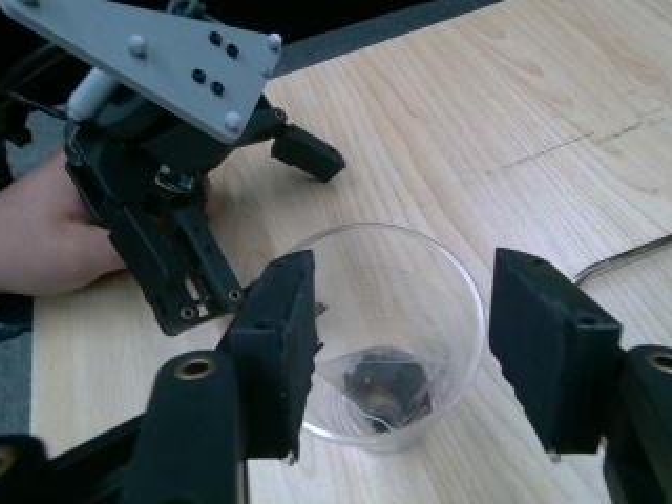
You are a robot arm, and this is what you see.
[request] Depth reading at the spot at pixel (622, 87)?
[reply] The depth is 0.288 metres.
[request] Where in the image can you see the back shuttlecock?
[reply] No back shuttlecock in view, so I can't say.
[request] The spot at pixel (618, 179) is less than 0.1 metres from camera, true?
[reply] No.
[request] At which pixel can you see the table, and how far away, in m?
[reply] (555, 95), 0.294 metres
